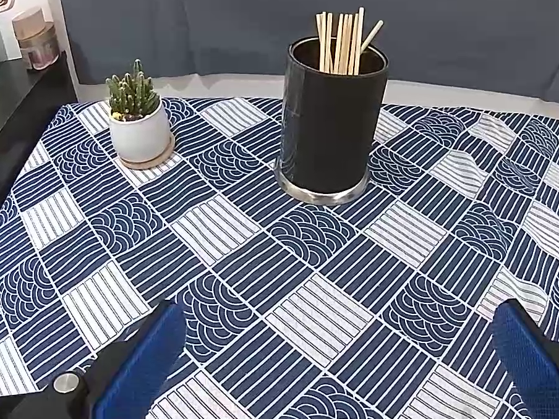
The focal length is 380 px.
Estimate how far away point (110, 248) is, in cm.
34.9
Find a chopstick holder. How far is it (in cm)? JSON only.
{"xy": [332, 122], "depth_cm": 36.7}
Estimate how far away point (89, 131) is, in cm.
47.3
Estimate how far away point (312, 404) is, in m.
0.28
